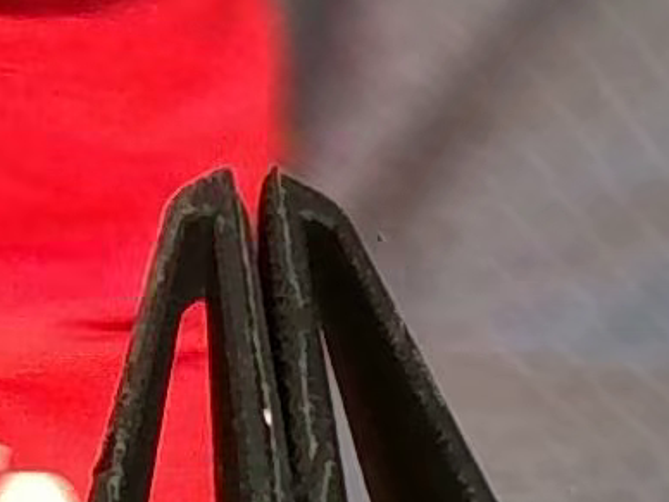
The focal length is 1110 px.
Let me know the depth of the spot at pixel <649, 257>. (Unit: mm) about 181 mm
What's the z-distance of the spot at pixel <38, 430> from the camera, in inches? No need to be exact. about 7 in
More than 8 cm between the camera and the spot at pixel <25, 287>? yes
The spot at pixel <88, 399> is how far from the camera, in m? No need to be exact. about 0.18 m
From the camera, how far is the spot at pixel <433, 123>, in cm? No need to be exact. about 18 cm
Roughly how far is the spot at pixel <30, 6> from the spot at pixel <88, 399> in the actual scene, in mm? about 63 mm
